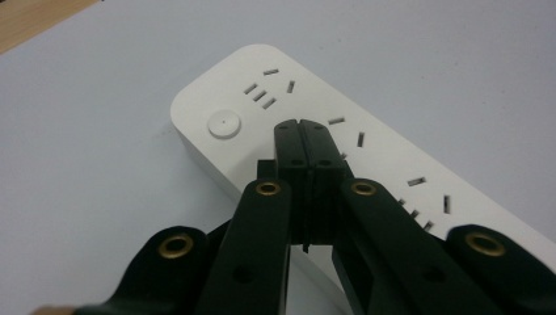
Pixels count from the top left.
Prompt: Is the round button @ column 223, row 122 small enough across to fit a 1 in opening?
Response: yes

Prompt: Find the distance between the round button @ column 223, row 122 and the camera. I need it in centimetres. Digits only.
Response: 12.8

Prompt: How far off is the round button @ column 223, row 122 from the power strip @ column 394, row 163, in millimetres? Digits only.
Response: 76

